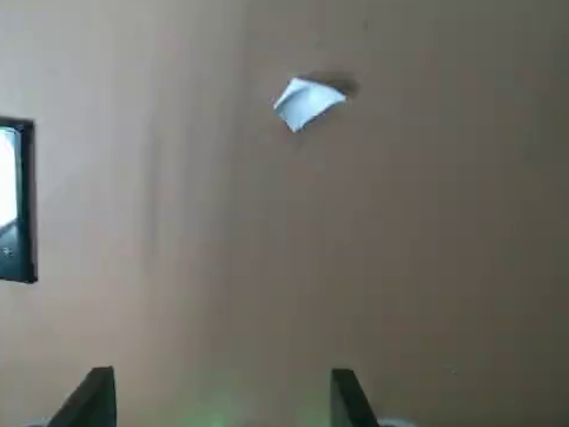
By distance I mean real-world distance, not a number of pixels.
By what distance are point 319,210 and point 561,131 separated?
0.29m

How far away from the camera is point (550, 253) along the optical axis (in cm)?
59.4

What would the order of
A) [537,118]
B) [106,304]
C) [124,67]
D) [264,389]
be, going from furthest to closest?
[264,389], [106,304], [537,118], [124,67]

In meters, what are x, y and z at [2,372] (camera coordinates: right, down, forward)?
(-0.395, 0.223, 0.605)

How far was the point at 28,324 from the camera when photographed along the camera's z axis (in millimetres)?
582

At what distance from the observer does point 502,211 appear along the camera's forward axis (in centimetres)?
57.0

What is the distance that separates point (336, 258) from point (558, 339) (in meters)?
0.33

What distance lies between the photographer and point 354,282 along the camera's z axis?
0.59 metres

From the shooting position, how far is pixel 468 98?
0.52 m

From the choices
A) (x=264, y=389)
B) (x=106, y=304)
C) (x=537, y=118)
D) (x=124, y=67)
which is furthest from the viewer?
(x=264, y=389)

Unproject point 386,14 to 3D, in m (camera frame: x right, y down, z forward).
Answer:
(0.106, -0.206, 0.484)

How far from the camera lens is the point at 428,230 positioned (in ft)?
1.88

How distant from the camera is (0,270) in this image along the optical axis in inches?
21.28

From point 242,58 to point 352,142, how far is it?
154mm

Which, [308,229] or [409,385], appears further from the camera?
[409,385]

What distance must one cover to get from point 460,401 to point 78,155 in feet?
2.02

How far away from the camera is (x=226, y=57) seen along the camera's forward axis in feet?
1.60

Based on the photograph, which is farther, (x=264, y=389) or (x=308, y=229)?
(x=264, y=389)

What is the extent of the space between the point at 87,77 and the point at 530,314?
62.5 cm

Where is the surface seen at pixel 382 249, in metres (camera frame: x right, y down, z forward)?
(0.121, 0.045, 0.577)

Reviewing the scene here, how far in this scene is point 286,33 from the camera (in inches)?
19.01

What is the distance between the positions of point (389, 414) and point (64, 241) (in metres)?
0.51

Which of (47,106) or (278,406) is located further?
(278,406)
